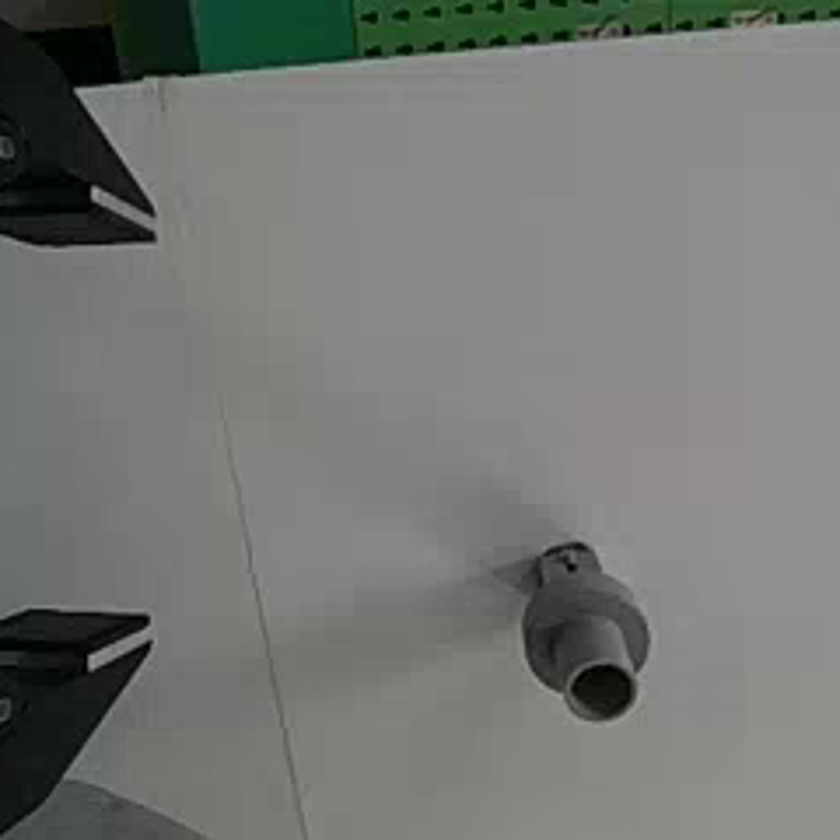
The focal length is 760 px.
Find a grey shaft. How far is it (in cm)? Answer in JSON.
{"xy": [589, 649], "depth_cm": 39.9}
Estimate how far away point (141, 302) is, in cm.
42.7
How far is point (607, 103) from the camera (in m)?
0.407
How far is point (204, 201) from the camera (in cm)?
41.2
